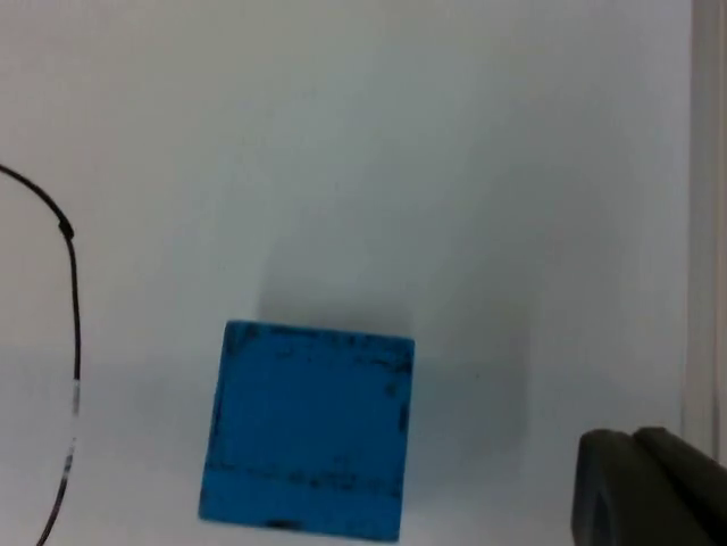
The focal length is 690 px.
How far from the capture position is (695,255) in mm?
226

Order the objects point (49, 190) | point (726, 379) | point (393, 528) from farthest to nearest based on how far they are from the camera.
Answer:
point (49, 190) → point (726, 379) → point (393, 528)

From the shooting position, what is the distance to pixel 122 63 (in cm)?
25.3

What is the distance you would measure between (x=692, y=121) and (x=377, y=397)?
150 millimetres

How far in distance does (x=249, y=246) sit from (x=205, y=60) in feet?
0.24

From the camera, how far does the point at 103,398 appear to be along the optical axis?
22.8 centimetres

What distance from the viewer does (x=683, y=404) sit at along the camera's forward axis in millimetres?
216

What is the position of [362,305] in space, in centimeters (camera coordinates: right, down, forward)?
(0.0, 0.4, 22.9)

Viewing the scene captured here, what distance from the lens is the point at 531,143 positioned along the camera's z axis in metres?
0.24

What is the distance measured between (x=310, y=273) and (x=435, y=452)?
71 millimetres

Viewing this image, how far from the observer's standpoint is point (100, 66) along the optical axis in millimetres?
254

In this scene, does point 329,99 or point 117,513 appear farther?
point 329,99

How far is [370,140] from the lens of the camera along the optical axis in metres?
0.24

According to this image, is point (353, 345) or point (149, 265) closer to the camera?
point (353, 345)

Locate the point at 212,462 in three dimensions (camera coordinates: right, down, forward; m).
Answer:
(-0.037, 0.042, 0.172)

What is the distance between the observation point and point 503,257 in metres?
0.23

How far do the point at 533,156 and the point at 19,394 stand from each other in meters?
0.19

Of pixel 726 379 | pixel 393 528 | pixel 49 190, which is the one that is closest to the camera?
pixel 393 528

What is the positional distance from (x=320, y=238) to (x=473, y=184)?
0.06 m

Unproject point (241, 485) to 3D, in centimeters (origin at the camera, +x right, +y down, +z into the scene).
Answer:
(-3.0, 4.7, 17.0)

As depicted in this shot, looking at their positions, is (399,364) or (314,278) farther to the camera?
(314,278)

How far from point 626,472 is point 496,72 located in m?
0.18

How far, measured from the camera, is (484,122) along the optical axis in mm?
240
